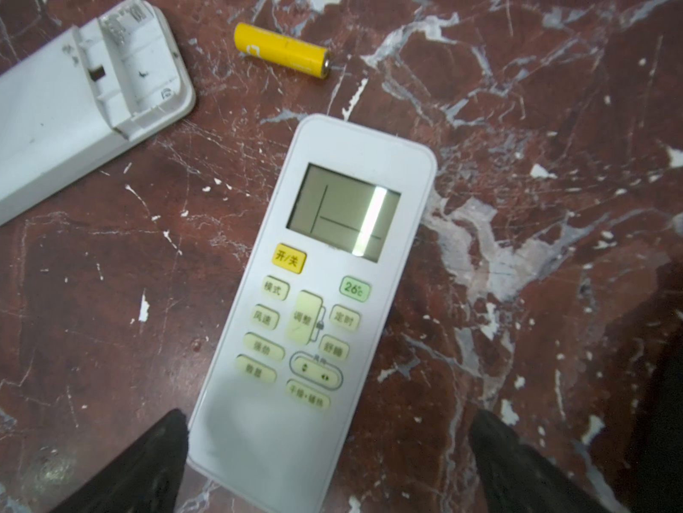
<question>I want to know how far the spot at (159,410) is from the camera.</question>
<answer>It's about 12.2 centimeters away.</answer>
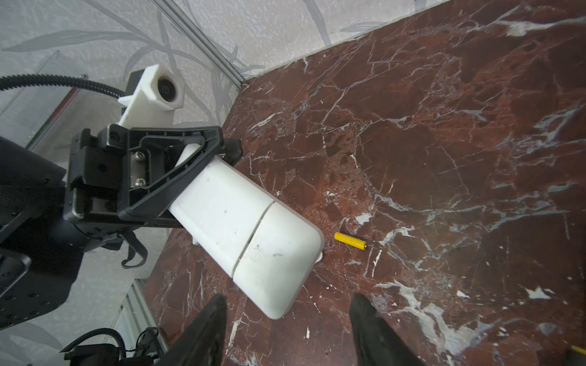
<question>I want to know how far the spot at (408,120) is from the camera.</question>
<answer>It's about 30.0 centimeters away.</answer>
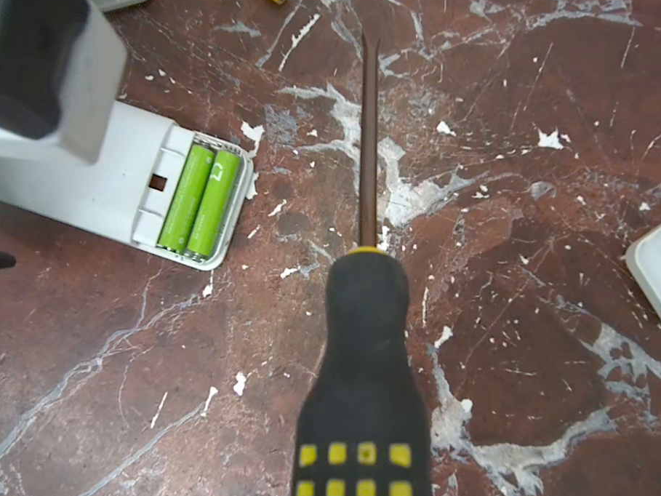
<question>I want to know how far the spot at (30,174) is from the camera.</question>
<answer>It's about 21.3 centimeters away.</answer>
